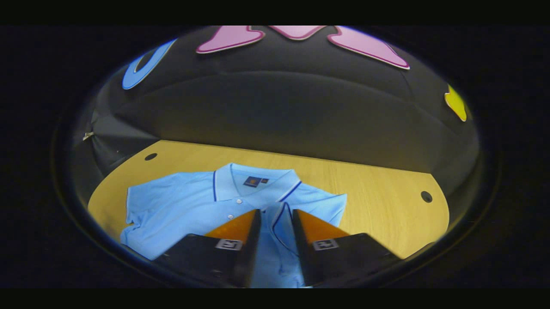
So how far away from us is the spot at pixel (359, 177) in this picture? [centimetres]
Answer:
Somewhere near 29.7 cm.
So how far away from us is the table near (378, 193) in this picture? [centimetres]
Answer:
Somewhere near 24.0 cm.
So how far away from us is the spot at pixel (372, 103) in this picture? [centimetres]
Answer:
Somewhere near 16.4 cm.
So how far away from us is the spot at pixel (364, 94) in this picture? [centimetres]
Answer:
Somewhere near 15.7 cm.
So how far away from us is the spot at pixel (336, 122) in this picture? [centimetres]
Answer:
Somewhere near 23.7 cm.
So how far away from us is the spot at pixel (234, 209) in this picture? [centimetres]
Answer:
Somewhere near 21.2 cm.
